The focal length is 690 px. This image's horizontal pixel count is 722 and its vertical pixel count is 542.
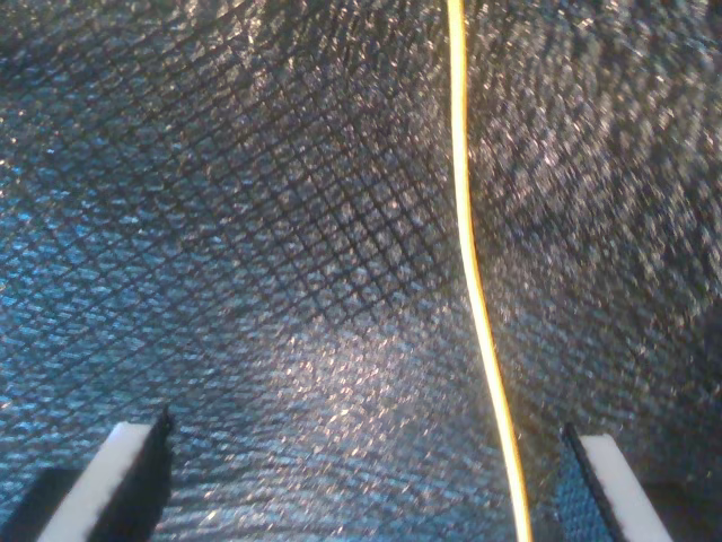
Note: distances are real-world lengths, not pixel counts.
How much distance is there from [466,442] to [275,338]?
0.10 m

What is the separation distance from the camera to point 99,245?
0.962 ft

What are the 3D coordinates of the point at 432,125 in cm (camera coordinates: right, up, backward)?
(2.7, 6.0, -29.0)

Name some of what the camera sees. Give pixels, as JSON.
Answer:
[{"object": "cable", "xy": [474, 272]}]

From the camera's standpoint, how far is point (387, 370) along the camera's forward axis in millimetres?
304

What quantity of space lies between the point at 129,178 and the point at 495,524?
222 millimetres

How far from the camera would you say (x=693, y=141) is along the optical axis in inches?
11.49

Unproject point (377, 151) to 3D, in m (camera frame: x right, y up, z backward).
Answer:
(0.003, 0.049, -0.291)

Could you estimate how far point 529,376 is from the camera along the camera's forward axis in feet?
1.01

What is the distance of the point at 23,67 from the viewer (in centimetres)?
28.3

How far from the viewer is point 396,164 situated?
29.2 cm

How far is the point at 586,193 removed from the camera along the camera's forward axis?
0.29 metres

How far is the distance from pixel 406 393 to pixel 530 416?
2.24 inches

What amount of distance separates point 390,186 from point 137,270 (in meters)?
0.11

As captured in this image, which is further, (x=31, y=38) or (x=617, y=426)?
(x=617, y=426)

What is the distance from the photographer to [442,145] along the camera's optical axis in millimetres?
291
